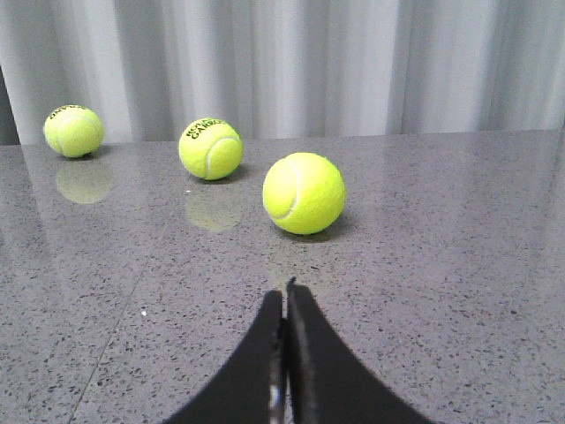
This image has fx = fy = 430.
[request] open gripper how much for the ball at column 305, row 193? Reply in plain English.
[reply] The real-world width of the ball at column 305, row 193 is close to 6.5 cm.
